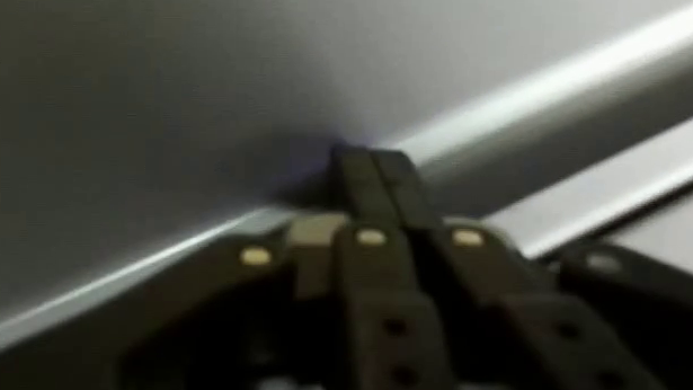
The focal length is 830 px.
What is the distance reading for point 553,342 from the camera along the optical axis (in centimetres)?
10.4

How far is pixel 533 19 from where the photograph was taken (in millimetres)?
210

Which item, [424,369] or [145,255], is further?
[145,255]

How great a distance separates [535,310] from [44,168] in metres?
0.11

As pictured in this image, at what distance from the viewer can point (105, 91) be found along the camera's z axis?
0.19 meters

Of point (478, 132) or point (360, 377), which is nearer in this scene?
point (360, 377)

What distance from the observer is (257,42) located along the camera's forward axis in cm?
19.9

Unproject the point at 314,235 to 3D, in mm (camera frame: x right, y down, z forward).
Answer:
(-5, 7, 139)

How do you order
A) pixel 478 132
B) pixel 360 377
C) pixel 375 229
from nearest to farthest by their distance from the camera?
pixel 360 377
pixel 375 229
pixel 478 132

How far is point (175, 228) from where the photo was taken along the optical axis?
0.560 ft

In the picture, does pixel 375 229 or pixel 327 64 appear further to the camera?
pixel 327 64

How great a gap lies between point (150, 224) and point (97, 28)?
0.06 metres

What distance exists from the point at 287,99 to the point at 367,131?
20 mm

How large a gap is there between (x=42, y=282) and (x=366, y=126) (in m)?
0.08

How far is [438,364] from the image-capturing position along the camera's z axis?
3.84 inches

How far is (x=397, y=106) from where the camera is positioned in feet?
0.63

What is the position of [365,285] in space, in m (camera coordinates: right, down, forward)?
(0.002, 0.013, 0.119)

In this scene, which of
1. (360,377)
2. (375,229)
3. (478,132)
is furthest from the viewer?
(478,132)

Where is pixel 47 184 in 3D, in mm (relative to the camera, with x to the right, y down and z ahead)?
(-65, -2, 172)

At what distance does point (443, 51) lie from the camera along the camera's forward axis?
0.20m

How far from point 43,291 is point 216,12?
8.2cm

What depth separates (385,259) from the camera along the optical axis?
12.8 centimetres

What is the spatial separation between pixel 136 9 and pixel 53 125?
0.130ft
